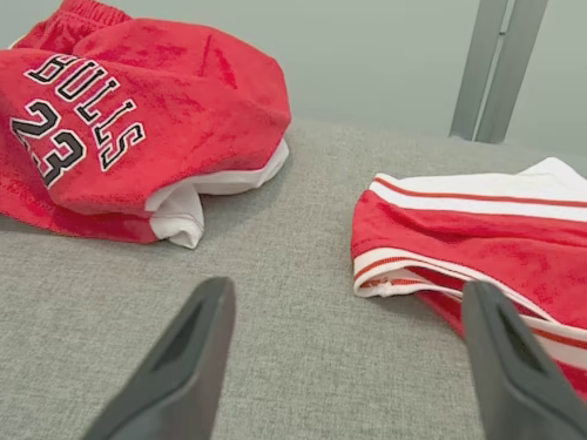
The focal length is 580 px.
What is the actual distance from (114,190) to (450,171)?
222mm

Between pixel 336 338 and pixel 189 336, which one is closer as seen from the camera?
pixel 189 336

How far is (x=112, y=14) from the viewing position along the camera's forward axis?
0.347 m

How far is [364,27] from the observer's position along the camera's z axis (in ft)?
2.344

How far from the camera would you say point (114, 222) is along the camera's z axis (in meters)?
0.290

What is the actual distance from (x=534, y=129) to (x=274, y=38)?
14.09 inches

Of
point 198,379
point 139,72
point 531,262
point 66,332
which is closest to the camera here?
point 198,379

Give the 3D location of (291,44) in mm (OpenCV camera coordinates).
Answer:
(-2, -219, 736)

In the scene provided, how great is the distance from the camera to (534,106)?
28.93 inches

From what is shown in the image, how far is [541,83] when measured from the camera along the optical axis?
2.356ft

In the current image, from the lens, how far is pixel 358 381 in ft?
0.732

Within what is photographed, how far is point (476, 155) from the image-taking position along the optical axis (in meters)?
0.424

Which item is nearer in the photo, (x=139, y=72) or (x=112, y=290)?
(x=112, y=290)

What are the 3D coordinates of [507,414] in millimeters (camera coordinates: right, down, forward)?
(31, 28, 78)

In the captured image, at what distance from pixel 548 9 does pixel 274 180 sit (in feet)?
1.644

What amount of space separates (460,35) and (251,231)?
51.6cm

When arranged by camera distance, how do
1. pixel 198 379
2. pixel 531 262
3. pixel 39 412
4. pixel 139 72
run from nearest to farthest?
pixel 198 379 → pixel 39 412 → pixel 531 262 → pixel 139 72

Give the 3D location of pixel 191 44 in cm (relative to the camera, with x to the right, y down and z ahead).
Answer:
(-5.7, -9.9, 33.6)

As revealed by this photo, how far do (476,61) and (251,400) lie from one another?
2.033ft

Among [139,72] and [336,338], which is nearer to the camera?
[336,338]

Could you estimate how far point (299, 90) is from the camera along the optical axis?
0.766 metres

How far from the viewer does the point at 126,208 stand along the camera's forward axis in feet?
0.884
